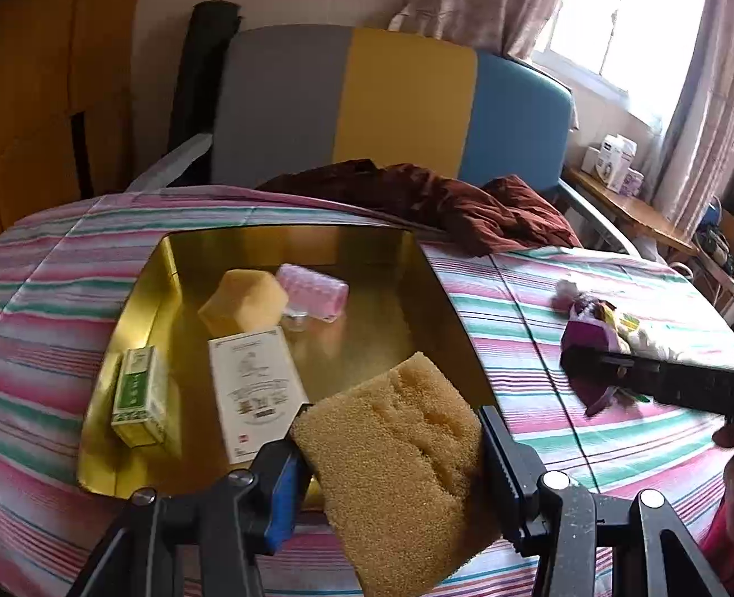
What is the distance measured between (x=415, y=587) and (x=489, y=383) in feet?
0.576

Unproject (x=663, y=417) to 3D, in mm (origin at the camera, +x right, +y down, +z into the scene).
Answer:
(352, 137, 277)

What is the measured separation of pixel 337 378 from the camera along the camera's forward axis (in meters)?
0.276

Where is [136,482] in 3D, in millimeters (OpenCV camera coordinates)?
(-169, 125, 177)

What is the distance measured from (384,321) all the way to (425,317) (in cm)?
4.0

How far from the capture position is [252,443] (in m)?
0.165

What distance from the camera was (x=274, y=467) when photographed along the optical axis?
0.264 ft

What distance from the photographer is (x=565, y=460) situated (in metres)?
0.229

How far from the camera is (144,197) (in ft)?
1.670

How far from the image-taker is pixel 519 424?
0.257 meters

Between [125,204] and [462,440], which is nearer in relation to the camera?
[462,440]

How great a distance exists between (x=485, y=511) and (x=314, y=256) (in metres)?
0.333

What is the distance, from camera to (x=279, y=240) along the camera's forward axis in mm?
362

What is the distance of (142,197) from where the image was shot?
1.664 feet

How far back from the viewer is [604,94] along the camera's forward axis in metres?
1.075

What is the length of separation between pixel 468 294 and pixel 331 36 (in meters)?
0.896

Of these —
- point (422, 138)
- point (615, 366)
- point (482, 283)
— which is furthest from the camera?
point (422, 138)

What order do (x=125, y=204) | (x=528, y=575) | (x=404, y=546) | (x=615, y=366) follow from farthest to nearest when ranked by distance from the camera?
1. (x=125, y=204)
2. (x=528, y=575)
3. (x=615, y=366)
4. (x=404, y=546)

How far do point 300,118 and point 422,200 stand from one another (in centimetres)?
61.7

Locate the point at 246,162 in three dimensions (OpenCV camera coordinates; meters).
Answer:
(-0.370, -0.413, 0.938)

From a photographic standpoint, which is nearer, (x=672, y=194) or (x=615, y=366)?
(x=615, y=366)

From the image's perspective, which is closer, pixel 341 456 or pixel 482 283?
pixel 341 456

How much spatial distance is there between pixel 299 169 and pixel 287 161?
44mm
